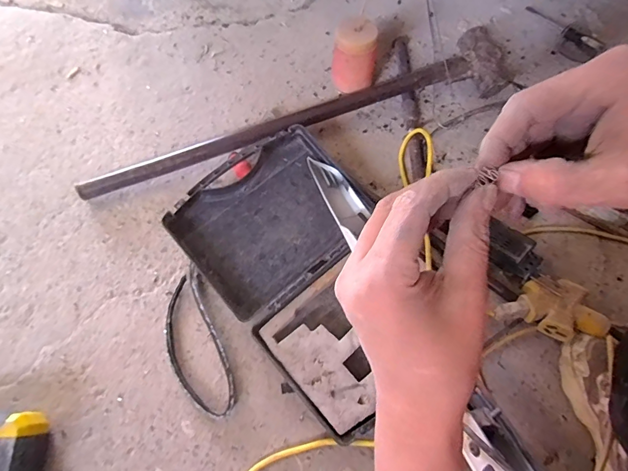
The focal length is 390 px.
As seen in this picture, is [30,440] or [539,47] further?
[539,47]

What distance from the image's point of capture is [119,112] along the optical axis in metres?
0.821

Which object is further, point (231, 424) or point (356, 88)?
point (356, 88)

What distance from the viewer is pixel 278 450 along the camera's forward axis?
0.558 meters

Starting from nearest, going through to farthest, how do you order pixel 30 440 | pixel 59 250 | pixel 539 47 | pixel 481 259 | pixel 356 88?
1. pixel 481 259
2. pixel 30 440
3. pixel 59 250
4. pixel 356 88
5. pixel 539 47

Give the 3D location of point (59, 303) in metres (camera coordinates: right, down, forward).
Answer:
(-0.429, 0.114, 0.657)

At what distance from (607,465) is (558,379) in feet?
0.386

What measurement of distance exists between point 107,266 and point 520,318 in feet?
2.270

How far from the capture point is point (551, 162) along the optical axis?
0.648 ft

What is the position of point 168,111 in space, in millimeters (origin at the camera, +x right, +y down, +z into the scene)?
(-307, -261, 821)

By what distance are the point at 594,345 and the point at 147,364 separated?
0.669 m

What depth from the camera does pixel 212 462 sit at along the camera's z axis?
0.557 m

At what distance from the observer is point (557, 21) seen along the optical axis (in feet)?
2.963

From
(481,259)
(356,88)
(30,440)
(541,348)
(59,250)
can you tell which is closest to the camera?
(481,259)

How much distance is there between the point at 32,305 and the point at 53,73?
529 mm

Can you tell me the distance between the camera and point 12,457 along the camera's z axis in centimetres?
51.3

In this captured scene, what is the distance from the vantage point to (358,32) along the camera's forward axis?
0.723 metres

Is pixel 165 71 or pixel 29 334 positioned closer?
pixel 29 334

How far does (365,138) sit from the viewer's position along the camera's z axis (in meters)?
0.801

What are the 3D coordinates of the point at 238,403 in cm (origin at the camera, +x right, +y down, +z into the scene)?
(-11.2, 25.1, 58.3)

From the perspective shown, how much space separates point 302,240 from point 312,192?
89 millimetres

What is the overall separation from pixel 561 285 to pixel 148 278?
2.172 feet

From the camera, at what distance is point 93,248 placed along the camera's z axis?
0.694 metres
